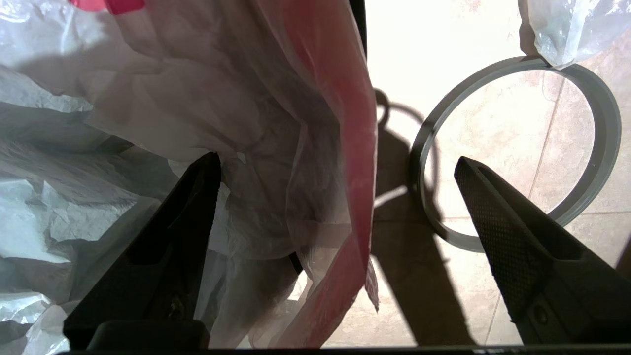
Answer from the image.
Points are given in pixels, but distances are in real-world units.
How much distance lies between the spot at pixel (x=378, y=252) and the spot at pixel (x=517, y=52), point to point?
29.6 cm.

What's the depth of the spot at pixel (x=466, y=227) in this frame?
43.9 cm.

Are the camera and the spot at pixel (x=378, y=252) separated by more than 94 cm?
No.

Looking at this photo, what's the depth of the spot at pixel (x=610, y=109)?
37.8 cm.

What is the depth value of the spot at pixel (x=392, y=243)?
44.3 cm.

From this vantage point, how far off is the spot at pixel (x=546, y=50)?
32.0 cm.

